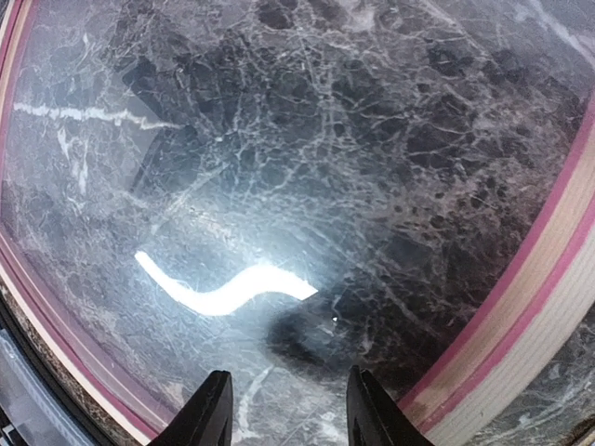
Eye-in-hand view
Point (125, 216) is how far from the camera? Estimated at 127 mm.
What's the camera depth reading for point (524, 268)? Point (524, 268) sits about 70 mm away.
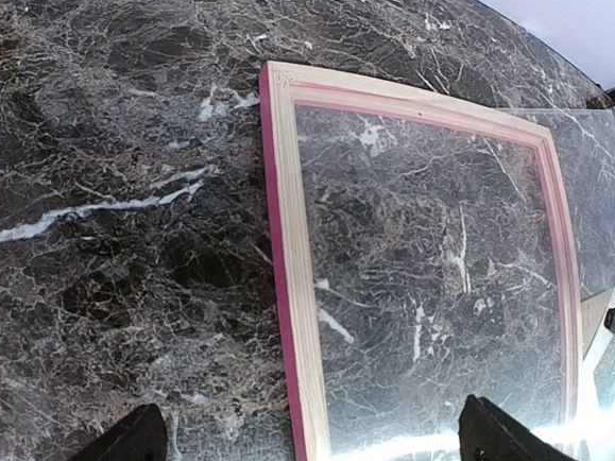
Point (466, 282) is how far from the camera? Estimated at 268 mm.
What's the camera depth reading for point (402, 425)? Point (402, 425) sits about 223 mm away.
